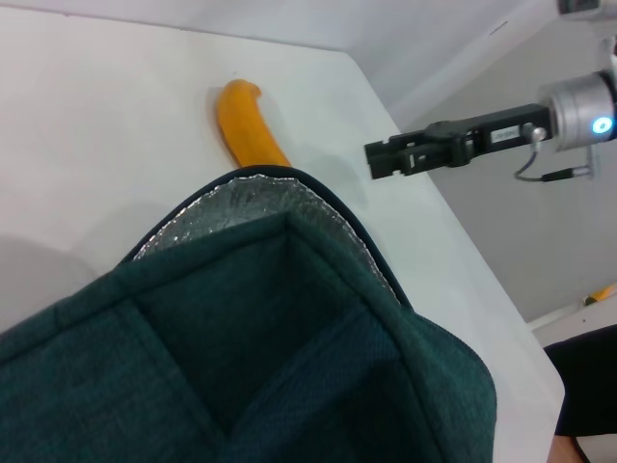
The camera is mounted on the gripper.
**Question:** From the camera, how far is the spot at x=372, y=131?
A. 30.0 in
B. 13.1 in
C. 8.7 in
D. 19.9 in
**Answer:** A. 30.0 in

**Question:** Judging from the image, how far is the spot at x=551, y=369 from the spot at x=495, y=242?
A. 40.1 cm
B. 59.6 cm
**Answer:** B. 59.6 cm

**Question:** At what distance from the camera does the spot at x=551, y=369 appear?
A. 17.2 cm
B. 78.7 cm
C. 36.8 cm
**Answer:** B. 78.7 cm

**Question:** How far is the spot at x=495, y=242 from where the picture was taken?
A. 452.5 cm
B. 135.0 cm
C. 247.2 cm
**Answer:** B. 135.0 cm

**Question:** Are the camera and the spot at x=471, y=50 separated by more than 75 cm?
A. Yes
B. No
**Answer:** A. Yes

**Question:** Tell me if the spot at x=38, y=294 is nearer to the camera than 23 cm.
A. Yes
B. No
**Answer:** B. No

